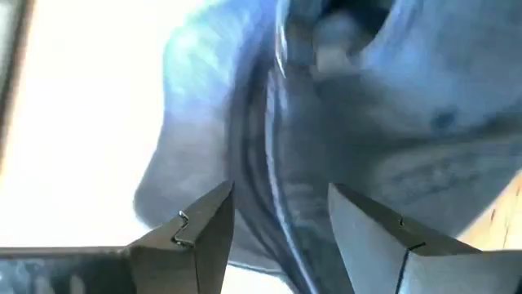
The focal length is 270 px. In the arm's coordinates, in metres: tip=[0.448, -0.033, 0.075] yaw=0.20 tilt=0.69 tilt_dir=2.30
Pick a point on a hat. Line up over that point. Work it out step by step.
Hat: pixel (280, 200)
Spot straight below the gripper: (319, 201)
Gap right in the picture ≈ -0.026 m
Gap up in the picture ≈ 0.001 m
Picture right, in the arm's axes = (cos(yaw), sin(yaw)) = (cos(0.20), sin(0.20)) = (0.980, 0.199)
Picture up, in the arm's axes = (-sin(yaw), cos(yaw)) = (-0.199, 0.980)
Move = gap right × picture right + gap up × picture up = -0.026 × (0.980, 0.199) + 0.001 × (-0.199, 0.980) = (-0.026, -0.004) m
New position = tip + move = (0.448, -0.033) + (-0.026, -0.004) = (0.422, -0.037) m
Distance to move = √((-0.026)² + (-0.004)²) = 0.026 m
Lined up to begin with (within 0.02 m)? 0.026 ≥ 0.02, so no
